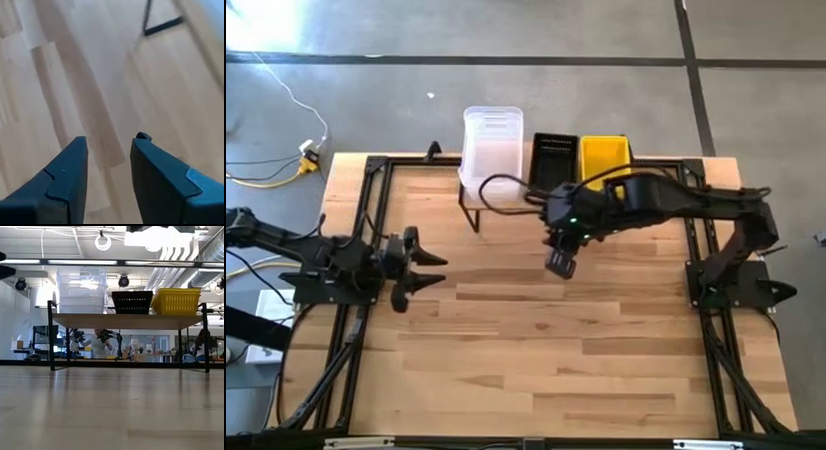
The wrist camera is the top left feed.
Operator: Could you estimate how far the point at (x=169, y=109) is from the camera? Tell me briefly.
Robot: It's 16.3 inches away.
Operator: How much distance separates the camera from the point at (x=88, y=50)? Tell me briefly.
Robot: It's roughly 17.0 inches from the lens.
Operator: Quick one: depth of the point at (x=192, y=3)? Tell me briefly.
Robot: The point at (x=192, y=3) sits about 18.0 inches away.
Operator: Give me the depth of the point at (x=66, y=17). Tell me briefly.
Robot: The point at (x=66, y=17) sits about 17.5 inches away.
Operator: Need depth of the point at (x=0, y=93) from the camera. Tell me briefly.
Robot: The point at (x=0, y=93) sits about 16.1 inches away.
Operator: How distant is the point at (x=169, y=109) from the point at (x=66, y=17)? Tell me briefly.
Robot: That's roughly 9.2 inches.
